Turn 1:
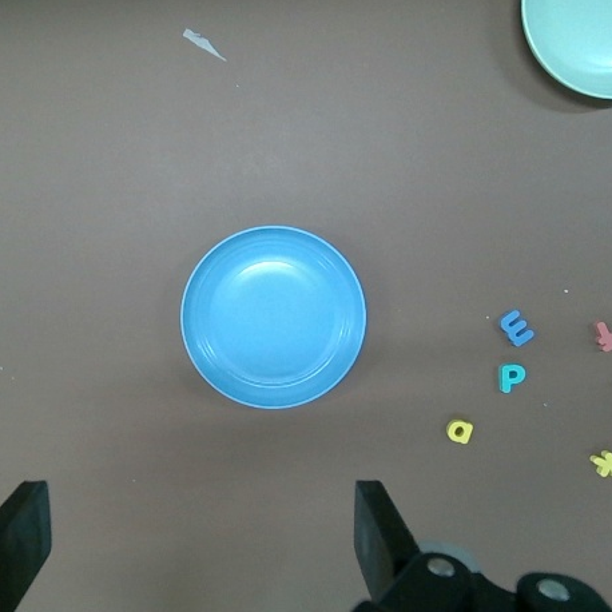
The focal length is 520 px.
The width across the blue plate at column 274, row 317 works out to 20 centimeters.
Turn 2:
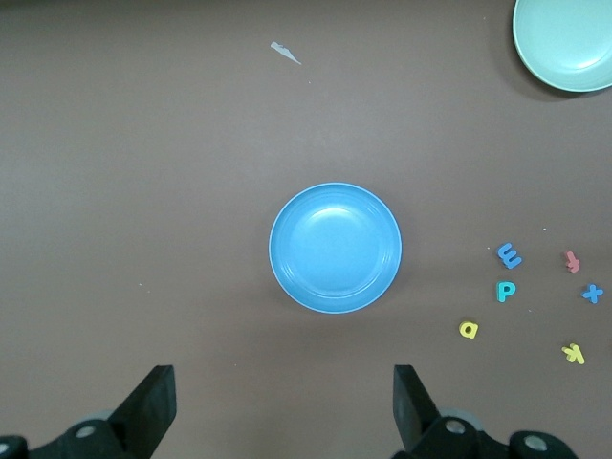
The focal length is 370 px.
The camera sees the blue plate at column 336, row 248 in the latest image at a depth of 57 centimeters.
